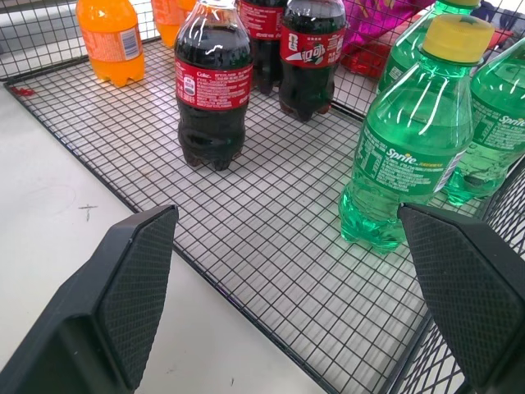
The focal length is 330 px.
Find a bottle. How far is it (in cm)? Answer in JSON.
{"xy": [416, 131], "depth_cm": 18.0}
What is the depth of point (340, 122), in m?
0.376
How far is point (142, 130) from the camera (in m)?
0.340
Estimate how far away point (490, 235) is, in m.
0.073
